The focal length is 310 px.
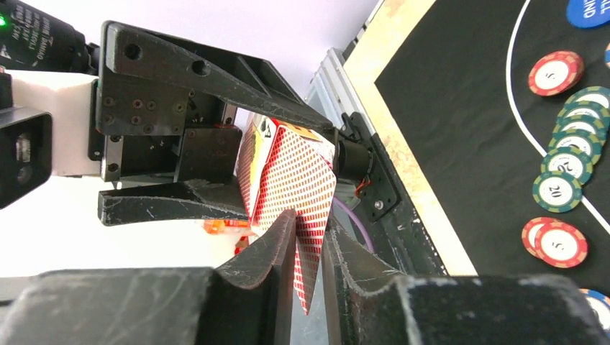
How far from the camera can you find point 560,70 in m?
0.291

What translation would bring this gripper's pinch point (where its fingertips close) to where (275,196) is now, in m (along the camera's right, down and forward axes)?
(-0.017, -0.016, 0.019)

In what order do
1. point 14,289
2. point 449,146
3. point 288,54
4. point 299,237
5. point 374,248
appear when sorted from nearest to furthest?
point 299,237 < point 449,146 < point 374,248 < point 288,54 < point 14,289

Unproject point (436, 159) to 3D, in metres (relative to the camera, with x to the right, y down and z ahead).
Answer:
(0.170, -0.024, 0.420)

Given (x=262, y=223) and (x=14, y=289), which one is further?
(x=14, y=289)

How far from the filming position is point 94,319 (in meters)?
0.031

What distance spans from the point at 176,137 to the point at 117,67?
0.071m

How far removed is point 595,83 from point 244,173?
322 mm

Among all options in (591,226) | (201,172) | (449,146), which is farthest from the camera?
(449,146)

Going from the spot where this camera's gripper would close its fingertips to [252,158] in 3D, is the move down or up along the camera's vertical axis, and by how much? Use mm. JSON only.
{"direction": "up", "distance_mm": 38}

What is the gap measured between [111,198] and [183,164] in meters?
0.051

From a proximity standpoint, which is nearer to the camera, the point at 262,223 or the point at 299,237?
the point at 299,237

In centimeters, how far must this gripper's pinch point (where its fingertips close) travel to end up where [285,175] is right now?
3.1

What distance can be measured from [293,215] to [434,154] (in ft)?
1.126

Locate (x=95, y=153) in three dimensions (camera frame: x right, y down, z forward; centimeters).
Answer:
(-12.9, -1.4, 18.5)

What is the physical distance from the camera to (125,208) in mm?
188

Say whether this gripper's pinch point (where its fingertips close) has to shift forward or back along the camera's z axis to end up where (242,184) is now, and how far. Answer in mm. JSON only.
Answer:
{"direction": "forward", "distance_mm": 73}

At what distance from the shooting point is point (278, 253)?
0.090 meters

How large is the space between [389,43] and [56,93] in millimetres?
486

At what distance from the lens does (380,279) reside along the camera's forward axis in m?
0.071

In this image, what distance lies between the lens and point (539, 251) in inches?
11.43

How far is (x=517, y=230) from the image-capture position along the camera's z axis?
0.323 metres

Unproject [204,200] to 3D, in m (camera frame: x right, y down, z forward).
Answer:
(-0.069, 0.016, 0.203)

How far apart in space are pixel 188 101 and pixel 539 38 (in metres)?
0.356

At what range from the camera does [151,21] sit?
0.561 meters

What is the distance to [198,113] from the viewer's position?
0.745 feet

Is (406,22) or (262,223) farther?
(406,22)
